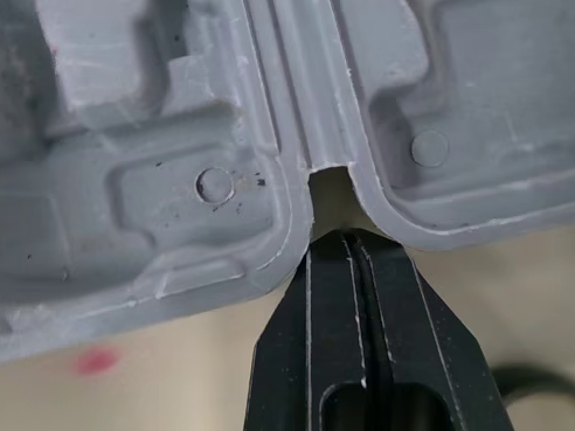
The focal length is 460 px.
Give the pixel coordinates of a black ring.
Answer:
(567, 428)

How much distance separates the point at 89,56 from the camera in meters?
0.087

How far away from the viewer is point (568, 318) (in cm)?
10.2

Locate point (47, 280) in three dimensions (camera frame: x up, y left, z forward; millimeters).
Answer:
(-13, 49, 95)

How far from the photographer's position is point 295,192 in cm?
8.2

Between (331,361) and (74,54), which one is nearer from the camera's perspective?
(331,361)

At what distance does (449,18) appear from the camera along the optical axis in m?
0.096

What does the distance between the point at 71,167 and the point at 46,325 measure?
3.4cm

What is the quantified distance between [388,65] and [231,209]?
0.139 ft

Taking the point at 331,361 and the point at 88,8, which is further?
the point at 88,8

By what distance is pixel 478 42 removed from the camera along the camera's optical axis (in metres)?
0.097

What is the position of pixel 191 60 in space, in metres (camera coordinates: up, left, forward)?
(0.031, 0.019, 0.093)

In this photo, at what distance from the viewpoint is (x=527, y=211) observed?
3.14 inches

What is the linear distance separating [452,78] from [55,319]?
9.2 centimetres

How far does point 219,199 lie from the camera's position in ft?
0.322

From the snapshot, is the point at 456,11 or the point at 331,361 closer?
the point at 331,361

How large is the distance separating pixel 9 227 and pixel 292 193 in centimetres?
6.3

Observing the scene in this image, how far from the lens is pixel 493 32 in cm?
9.7
